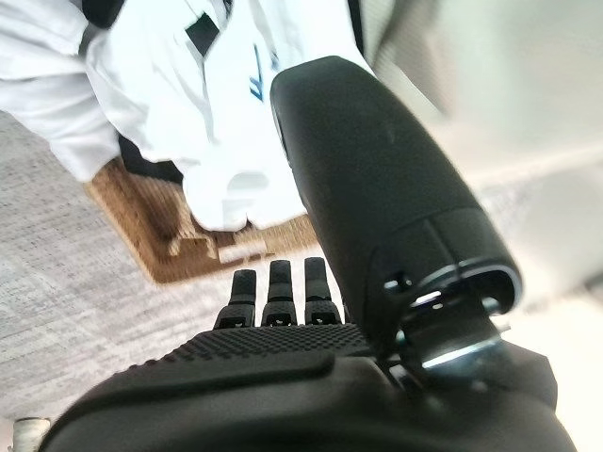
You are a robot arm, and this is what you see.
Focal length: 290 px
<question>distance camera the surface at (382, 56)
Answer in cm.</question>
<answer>31.4 cm</answer>
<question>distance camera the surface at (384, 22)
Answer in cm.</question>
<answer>29.5 cm</answer>
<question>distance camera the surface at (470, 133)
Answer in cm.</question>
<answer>32.9 cm</answer>
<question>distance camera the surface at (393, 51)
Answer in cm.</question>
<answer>30.4 cm</answer>
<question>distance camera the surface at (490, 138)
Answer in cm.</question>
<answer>33.2 cm</answer>
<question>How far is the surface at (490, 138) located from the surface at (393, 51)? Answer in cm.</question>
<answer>15.0 cm</answer>
